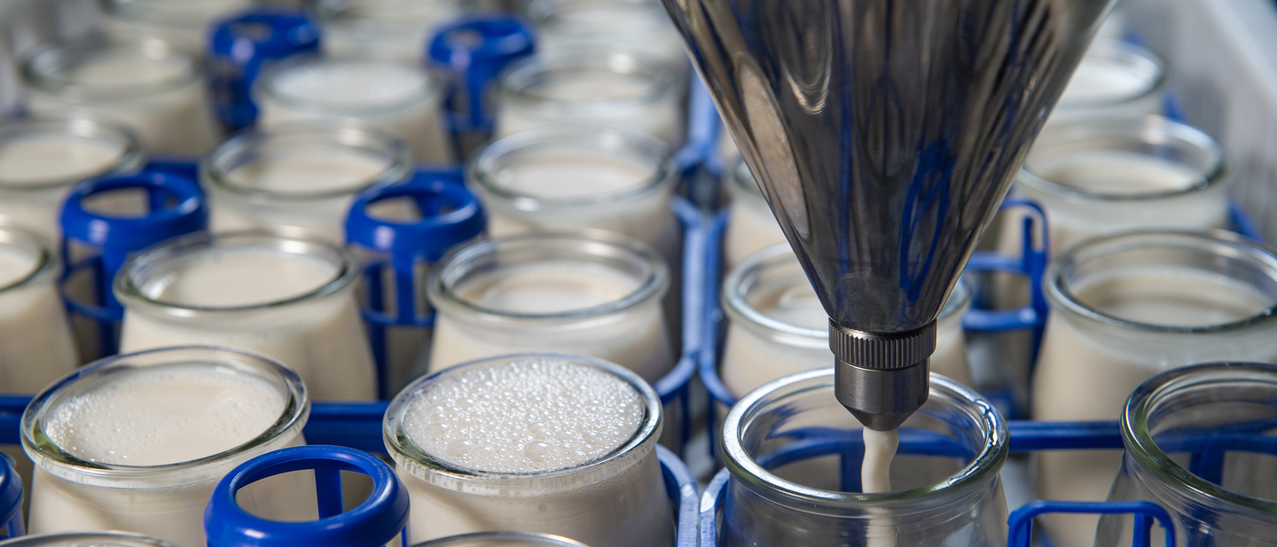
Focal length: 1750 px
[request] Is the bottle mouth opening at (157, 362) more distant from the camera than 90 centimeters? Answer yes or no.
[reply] No
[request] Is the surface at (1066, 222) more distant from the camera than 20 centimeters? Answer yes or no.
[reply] Yes
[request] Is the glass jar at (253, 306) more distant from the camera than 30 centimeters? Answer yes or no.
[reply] Yes
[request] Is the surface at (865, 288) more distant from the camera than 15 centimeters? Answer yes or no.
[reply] Yes
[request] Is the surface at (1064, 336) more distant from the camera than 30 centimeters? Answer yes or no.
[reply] Yes
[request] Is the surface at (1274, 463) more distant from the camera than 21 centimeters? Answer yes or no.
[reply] Yes
